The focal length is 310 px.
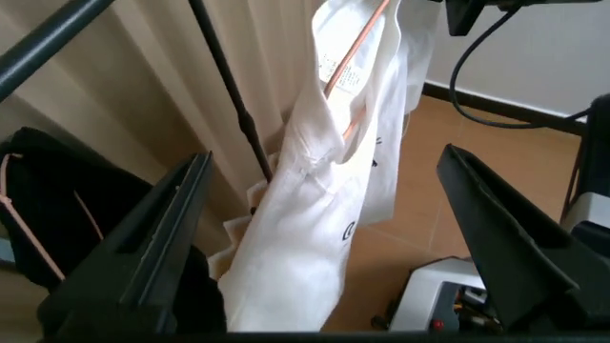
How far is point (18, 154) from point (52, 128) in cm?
13.7

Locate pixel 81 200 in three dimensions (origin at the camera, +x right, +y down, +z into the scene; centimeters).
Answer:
(-31.5, 4.1, 43.7)

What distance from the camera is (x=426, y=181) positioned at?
1.439 m

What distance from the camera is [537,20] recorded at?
110.4 centimetres

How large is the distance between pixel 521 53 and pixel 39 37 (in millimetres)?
1508

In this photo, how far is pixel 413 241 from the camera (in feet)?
4.325

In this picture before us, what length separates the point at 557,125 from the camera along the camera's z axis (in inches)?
55.54

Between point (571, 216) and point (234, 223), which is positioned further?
point (234, 223)

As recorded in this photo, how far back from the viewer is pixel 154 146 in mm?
791

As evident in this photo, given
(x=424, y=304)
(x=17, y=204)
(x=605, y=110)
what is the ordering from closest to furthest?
(x=17, y=204) → (x=605, y=110) → (x=424, y=304)

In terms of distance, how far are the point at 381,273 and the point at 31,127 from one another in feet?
3.925

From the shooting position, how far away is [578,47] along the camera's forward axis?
3.667 feet

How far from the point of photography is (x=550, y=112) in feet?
4.524

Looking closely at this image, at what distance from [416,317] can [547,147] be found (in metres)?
1.069

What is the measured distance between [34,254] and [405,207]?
131.8 centimetres

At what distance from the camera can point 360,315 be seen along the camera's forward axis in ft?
3.953

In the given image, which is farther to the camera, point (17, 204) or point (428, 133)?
point (428, 133)

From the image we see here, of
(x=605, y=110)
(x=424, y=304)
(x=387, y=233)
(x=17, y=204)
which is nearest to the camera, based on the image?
(x=17, y=204)

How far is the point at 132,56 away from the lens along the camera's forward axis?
614 millimetres

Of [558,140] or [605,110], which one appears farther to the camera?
[558,140]

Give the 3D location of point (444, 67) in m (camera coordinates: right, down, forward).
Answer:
(0.682, -0.504, 1.477)

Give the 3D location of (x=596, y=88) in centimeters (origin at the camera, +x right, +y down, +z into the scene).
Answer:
(116.7, -33.4, 122.0)

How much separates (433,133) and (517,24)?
1.836 feet
